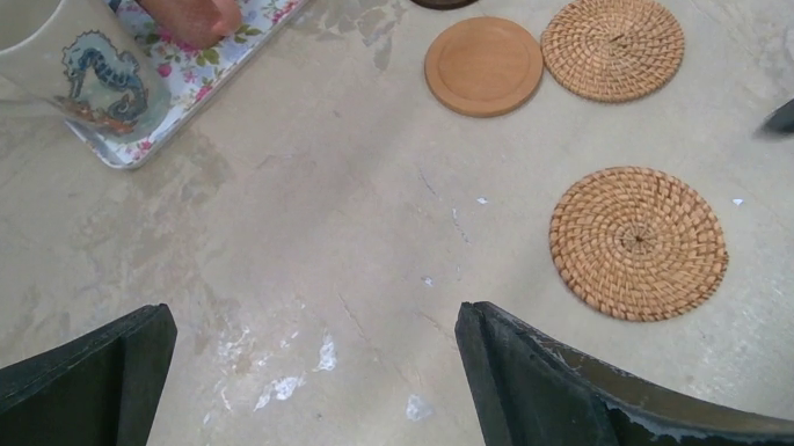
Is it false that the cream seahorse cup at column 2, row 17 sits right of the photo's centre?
Yes.
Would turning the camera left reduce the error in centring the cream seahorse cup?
Yes.
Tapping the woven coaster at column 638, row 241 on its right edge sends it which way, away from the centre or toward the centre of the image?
Toward the centre.
